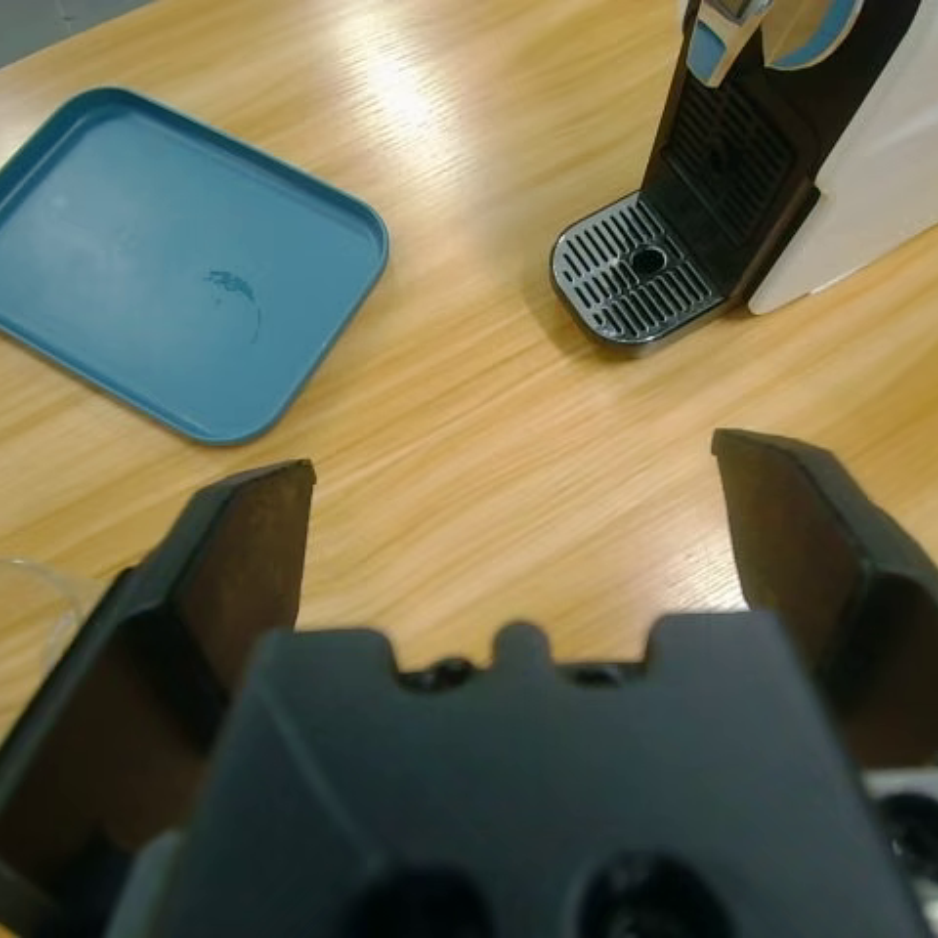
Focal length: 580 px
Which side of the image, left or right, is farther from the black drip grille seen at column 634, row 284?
left

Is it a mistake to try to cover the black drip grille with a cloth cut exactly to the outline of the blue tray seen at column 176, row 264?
no

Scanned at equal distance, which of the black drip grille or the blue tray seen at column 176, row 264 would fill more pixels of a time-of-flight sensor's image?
the blue tray

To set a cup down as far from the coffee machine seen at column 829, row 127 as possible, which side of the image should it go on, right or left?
left

